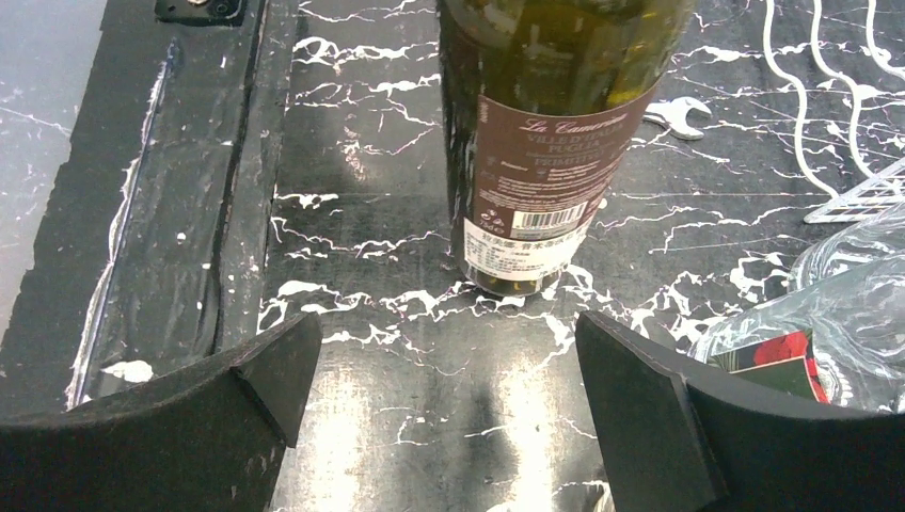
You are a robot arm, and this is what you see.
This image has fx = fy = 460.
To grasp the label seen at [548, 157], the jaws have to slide right.
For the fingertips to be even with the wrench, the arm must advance 22cm.
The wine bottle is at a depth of 12cm.
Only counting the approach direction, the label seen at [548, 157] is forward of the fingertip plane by 4cm.
